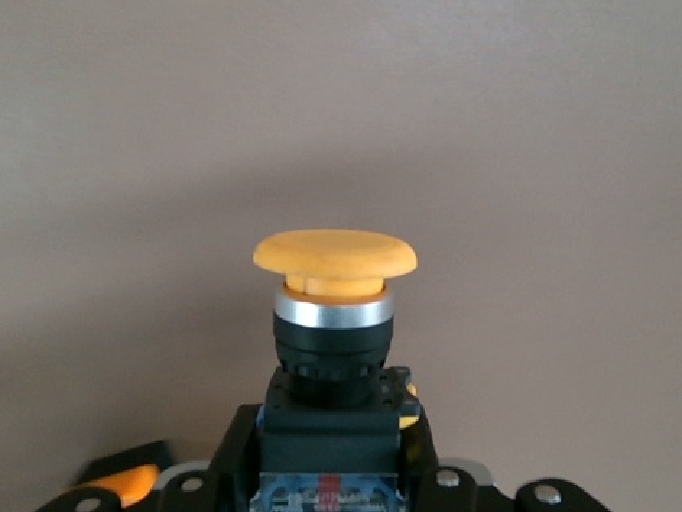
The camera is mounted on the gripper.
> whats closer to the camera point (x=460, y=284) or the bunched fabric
I don't see any bunched fabric in this image.
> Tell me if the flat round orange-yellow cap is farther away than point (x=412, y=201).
No.
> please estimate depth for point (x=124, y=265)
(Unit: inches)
Approximately 16.1 inches.
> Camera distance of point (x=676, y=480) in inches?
Approximately 17.3 inches.
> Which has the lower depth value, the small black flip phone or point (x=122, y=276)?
I can't see the small black flip phone here.
